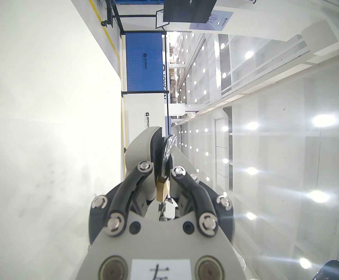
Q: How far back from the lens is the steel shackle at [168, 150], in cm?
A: around 11.6 cm
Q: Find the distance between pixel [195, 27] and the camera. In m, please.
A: around 2.715 m
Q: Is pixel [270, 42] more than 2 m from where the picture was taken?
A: yes
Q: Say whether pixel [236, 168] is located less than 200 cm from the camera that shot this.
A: no
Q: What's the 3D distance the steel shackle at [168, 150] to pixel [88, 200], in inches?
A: around 13.4 in
